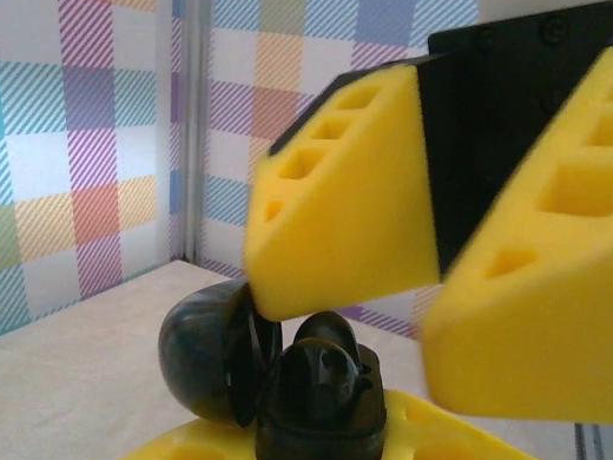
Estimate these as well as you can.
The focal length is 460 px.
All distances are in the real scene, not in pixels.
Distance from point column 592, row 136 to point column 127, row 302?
About 755 mm apart.
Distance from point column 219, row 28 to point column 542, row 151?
About 858 mm apart.
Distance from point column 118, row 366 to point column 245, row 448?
About 579 mm apart.
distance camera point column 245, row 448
I'd say 65 mm.
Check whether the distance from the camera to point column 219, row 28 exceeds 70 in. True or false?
False.
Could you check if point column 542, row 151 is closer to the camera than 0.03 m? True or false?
False.
